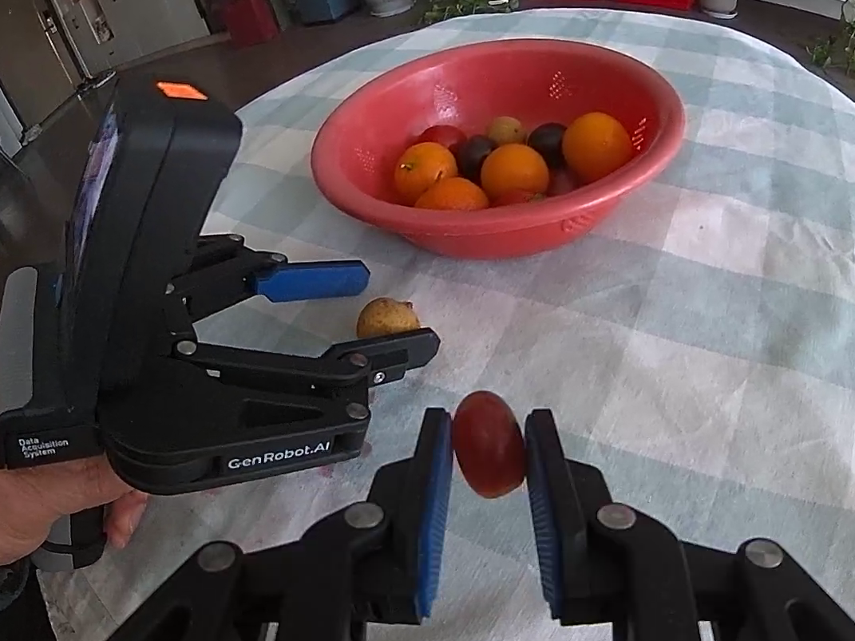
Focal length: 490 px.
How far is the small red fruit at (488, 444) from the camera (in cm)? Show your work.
Physical size ≈ 2.7 cm
Endpoints: (468, 394), (508, 493)
Size in the image = √((508 - 468)² + (493 - 394)²) = 107 px
Distance = focal length × physical size / size in the image = 490 × 2.7 / 107 = 12.4 cm
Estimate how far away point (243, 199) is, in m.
0.328
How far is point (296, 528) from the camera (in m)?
0.172
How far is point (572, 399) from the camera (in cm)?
19.1
